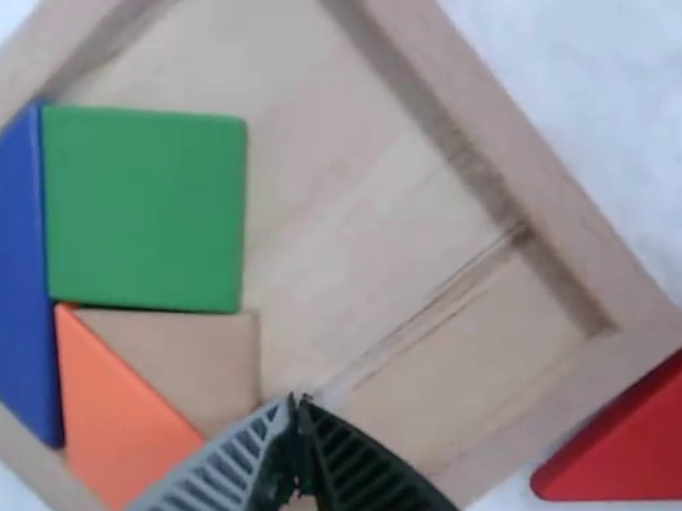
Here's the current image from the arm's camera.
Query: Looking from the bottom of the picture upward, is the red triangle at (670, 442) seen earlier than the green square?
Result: yes
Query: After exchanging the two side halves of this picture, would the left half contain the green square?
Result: no
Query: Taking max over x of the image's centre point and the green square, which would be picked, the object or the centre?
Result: the centre
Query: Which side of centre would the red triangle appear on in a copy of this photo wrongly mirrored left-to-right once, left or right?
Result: left
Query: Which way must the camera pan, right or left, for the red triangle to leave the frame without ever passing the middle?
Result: left
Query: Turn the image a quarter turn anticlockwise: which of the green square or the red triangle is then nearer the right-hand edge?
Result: the red triangle
